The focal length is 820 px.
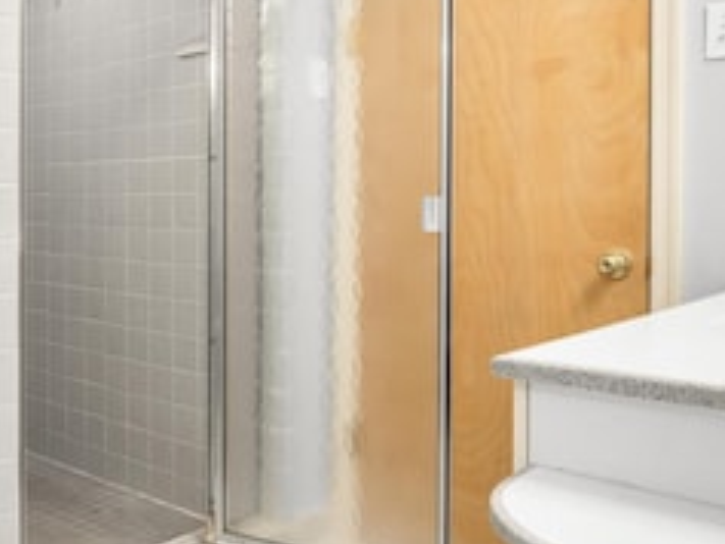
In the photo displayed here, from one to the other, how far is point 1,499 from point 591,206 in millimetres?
1578

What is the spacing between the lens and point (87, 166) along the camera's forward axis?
290 cm

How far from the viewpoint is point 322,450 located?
2301mm

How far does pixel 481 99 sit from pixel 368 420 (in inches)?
36.1

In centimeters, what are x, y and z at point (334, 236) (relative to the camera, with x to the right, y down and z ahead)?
(-10, -10, 227)

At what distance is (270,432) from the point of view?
2376 mm

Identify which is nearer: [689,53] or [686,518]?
[686,518]

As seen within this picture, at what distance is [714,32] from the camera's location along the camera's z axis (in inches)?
82.8

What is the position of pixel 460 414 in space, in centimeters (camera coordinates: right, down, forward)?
(24, 39, 243)

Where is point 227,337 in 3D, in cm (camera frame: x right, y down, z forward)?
(-40, 19, 233)

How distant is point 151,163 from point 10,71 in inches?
43.7

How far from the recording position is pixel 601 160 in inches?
87.8

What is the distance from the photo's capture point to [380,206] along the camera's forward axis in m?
2.19

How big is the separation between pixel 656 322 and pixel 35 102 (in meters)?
2.45

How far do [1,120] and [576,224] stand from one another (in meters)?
1.44

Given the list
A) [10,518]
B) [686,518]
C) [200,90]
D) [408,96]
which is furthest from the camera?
[200,90]

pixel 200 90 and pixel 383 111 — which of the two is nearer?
pixel 383 111

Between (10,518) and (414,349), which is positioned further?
(414,349)

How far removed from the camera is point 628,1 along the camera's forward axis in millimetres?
2182

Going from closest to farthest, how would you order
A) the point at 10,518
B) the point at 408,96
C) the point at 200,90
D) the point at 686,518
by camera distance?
the point at 686,518, the point at 10,518, the point at 408,96, the point at 200,90

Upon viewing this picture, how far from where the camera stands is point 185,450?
2.63 meters

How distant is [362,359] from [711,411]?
4.13ft

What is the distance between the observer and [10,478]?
1.63 meters
